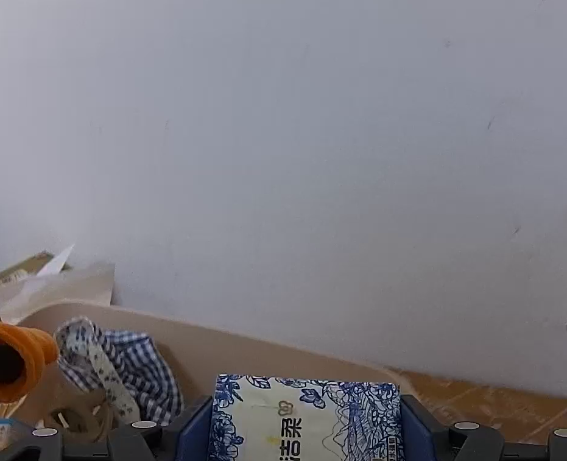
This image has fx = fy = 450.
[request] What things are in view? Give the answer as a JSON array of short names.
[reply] ["blue and white patterned pack", "black gripper", "beige container", "checkered cloth", "orange object", "pale wall", "brown patterned surface"]
[request] how far past the tissue pack at 303,439 is the spot at pixel 513,25, depth-wise
I need it in inches. Use a full sentence.
[reply] Taking the tissue pack at 303,439 as the reference, the spot at pixel 513,25 is farther away by 7.1 in.
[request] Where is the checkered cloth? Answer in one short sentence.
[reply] The checkered cloth is in the beige container.
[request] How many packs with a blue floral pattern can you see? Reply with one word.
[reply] One
